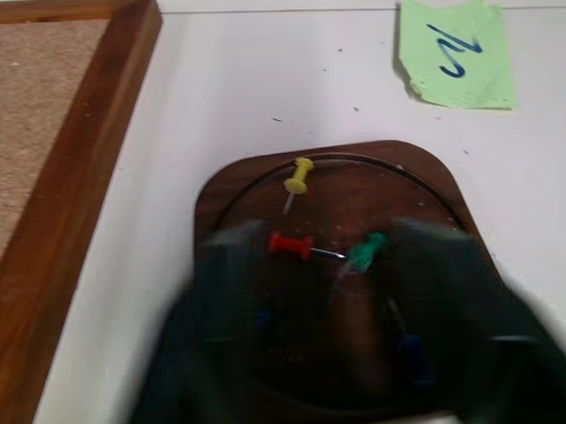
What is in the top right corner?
A green sticky note
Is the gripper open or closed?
Open
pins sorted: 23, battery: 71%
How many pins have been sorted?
23 pins
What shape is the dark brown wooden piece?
It is roughly square with rounded corners.
Report the point-to-point distance between the red pin at (290, 244) and the yellow pin at (298, 174). Give it in centimetres.
2.8
How far from the camera would you say the blue scribble at (453, 52) is? Give it in centimetres.
19.5
